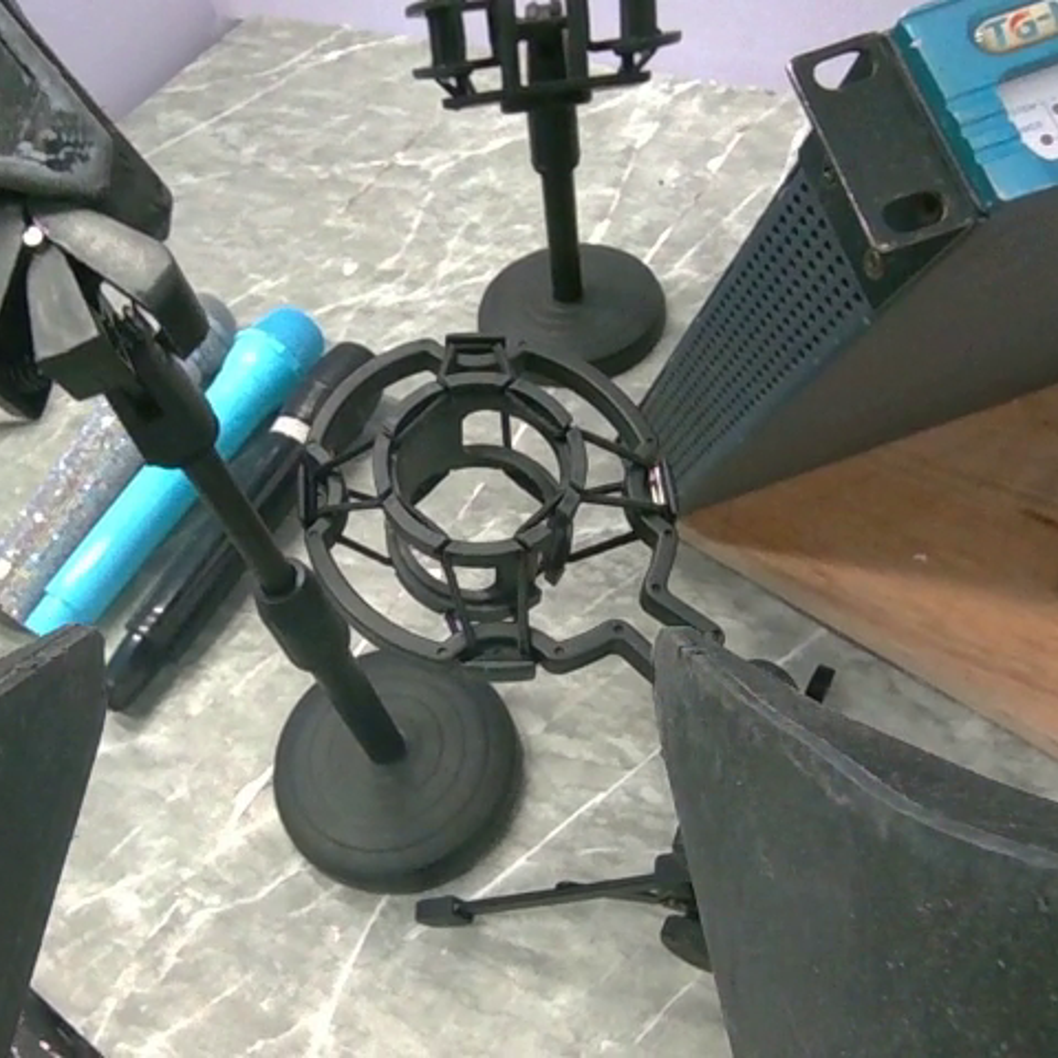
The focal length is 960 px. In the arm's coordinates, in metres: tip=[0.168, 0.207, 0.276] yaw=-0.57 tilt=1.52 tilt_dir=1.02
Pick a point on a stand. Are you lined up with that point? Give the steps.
Stand: pixel (402, 748)
Going straight down, the gripper lands at: (548, 997)
Gap right in the image ~ -0.053 m
Gap up in the image ~ 0.093 m
Image right, in the arm's axes = (cos(yaw), sin(yaw)) = (cos(-0.57), sin(-0.57)) = (0.842, -0.540)
Image up, in the arm's axes = (-sin(yaw), cos(yaw)) = (0.540, 0.842)
Move = gap right * image right + gap up * image up = -0.053 * (0.842, -0.540) + 0.093 * (0.540, 0.842) = (0.006, 0.107) m
New position = tip + move = (0.168, 0.207) + (0.006, 0.107) = (0.174, 0.314) m
Length of the move = sqrt(0.006**2 + 0.107**2) = 0.107 m
Lined up (within 0.02 m)? 0.107 >= 0.02, so no
